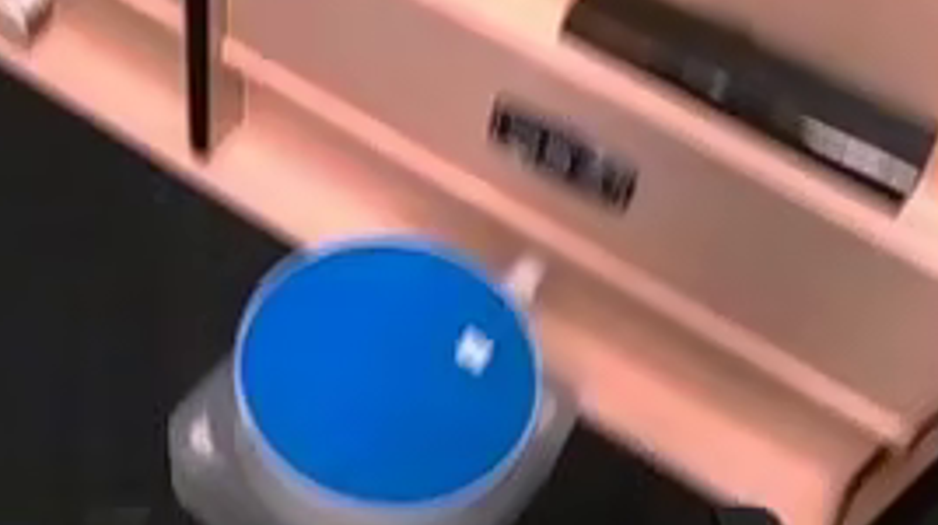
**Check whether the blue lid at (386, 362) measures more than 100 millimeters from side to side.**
nope

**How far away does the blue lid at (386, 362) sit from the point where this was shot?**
~242 millimeters

